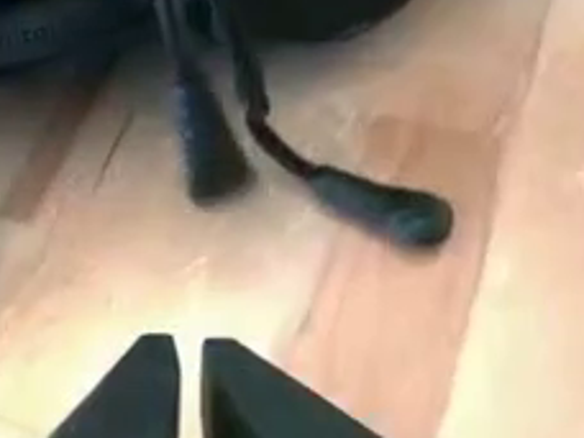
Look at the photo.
1. Which is closest to the camera between the point at (434, 272) and the point at (485, 14)?
A: the point at (434, 272) B: the point at (485, 14)
A: the point at (434, 272)
2. Which is closest to the camera between the point at (19, 354) and the point at (582, 49)?
A: the point at (582, 49) B: the point at (19, 354)
B: the point at (19, 354)
3. How far back from the lens is the point at (190, 180)?
A: 50.0 cm B: 10.0 cm C: 29.3 cm D: 17.1 cm
D: 17.1 cm
